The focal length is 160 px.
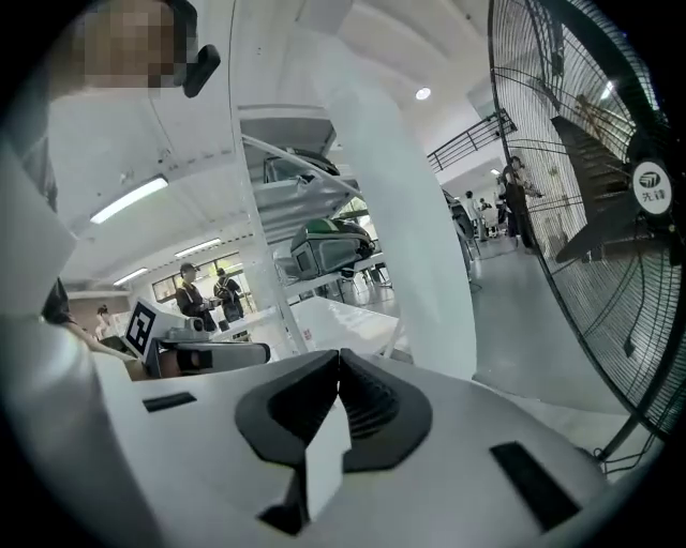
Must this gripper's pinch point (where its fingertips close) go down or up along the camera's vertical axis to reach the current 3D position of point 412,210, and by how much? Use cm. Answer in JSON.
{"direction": "up", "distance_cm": 27.2}

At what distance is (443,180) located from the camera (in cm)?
453.8

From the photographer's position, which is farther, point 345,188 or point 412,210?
point 345,188

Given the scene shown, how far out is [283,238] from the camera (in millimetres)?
1419

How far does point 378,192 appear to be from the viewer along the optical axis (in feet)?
1.889

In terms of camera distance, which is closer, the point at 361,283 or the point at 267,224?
the point at 267,224

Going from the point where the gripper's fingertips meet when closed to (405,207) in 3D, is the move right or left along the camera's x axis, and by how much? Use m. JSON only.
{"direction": "right", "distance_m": 0.230}

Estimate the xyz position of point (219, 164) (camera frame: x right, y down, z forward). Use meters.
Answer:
(-1.591, -1.396, 1.552)

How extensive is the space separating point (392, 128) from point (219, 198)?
3.239m

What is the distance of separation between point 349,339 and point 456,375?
1.921ft

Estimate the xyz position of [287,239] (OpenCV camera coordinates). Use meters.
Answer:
(-0.516, -0.313, 1.462)

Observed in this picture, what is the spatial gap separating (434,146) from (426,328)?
630.5 cm

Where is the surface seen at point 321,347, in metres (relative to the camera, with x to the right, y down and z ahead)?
(-0.128, 0.444, 0.903)

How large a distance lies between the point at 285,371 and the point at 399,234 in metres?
0.585

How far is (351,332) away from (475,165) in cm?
575.5

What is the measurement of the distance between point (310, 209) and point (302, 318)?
3.600 ft

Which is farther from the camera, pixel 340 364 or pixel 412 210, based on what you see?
pixel 412 210

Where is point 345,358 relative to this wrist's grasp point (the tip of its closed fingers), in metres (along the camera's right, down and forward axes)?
(0.009, 0.002, -0.010)

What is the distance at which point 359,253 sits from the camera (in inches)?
29.32

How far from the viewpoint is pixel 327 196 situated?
0.891 m

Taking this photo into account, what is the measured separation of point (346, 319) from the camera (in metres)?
1.218

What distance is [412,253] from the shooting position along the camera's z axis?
554mm

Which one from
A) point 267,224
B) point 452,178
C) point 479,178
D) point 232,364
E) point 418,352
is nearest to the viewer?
point 232,364

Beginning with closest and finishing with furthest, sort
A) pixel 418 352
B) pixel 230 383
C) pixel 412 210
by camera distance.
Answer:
pixel 230 383 < pixel 412 210 < pixel 418 352

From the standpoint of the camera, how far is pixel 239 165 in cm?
48.6

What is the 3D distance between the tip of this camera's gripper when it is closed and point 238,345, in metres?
0.121

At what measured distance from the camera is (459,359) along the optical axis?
0.589 metres
